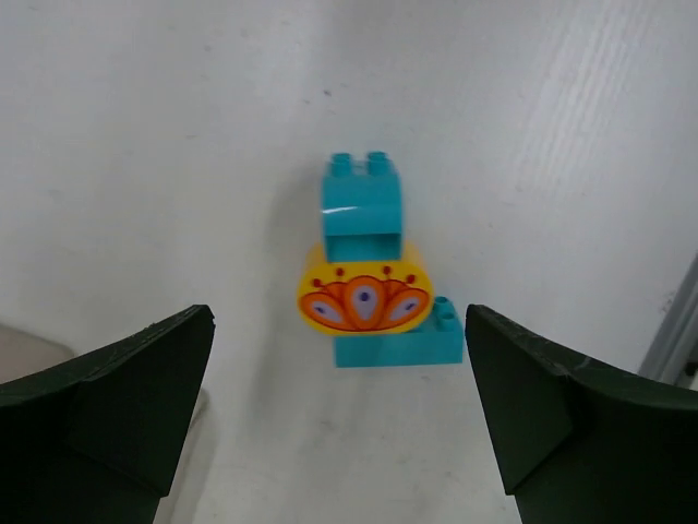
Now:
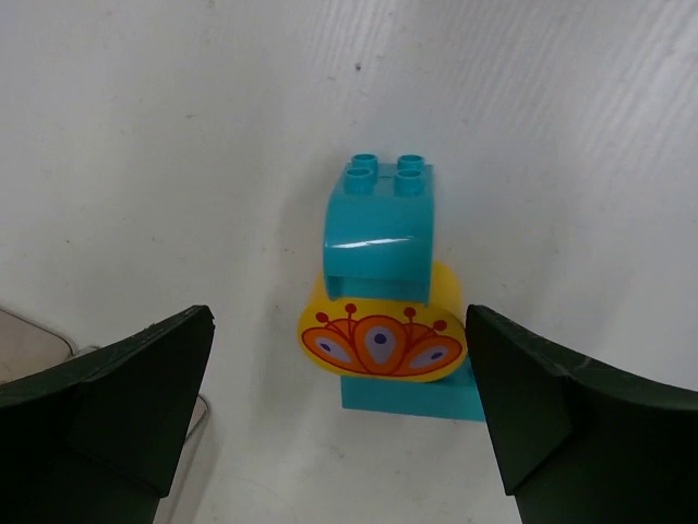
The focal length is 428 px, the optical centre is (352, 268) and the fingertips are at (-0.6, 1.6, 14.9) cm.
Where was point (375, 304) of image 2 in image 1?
[359, 265]
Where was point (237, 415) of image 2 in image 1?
[234, 403]
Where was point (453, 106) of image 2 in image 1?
[402, 118]
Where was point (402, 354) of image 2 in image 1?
[383, 308]
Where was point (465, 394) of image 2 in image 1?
[434, 339]
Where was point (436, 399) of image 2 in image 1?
[412, 347]
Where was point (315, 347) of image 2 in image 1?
[312, 311]
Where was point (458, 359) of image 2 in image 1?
[427, 308]
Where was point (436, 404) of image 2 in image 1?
[412, 352]
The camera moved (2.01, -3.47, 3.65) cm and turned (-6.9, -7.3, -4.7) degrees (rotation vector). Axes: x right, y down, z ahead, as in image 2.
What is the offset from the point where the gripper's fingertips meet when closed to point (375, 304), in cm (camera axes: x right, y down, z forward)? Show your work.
In image 1: (359, 265)
Lens distortion: small
Corrected for the turn = (359, 265) rotated by (6.9, 7.3, 4.7) degrees = (417, 216)
Disparity in y = 216 - 304 = -88 px
Pixels from centre = 216 - 268 = -52 px
Depth = (focal length * move down - pixels from centre * move ahead) / disparity = (428 * (-3.47) - (-52) * 3.65) / (-88) = (-1485.16 - (-189.8)) / (-88) = -1295.36 / (-88) = 14.7 cm
Right of the camera = (x - centre x) * depth / focal length = (375 - 352) * 14.7 / 428 = 0.8 cm
Down from the camera = (y - centre y) * depth / focal length = (304 - 268) * 14.7 / 428 = 1.2 cm
Offset = (right, down, depth) - fingertips = (0.8, 1.2, 14.7) - (-0.6, 1.6, 14.9) = (1.4, -0.4, -0.2) cm
Between the fingers? yes
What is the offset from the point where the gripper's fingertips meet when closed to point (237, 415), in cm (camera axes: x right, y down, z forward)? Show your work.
In image 1: (234, 403)
Lens distortion: small
Corrected for the turn = (234, 403) rotated by (6.9, 7.3, 4.7) degrees = (286, 338)
Disparity in y = 338 - 415 = -77 px
Pixels from centre = 338 - 268 = 70 px
Depth = (focal length * move down - pixels from centre * move ahead) / disparity = (428 * (-3.47) - 70 * 3.65) / (-77) = (-1485.16 - 255.5) / (-77) = -1740.66 / (-77) = 22.6 cm
Right of the camera = (x - centre x) * depth / focal length = (237 - 352) * 22.6 / 428 = -6.1 cm
Down from the camera = (y - centre y) * depth / focal length = (415 - 268) * 22.6 / 428 = 7.8 cm
Offset = (right, down, depth) - fingertips = (-6.1, 7.8, 22.6) - (-0.6, 1.6, 14.9) = (-5.5, 6.2, 7.7) cm
Between the fingers? no
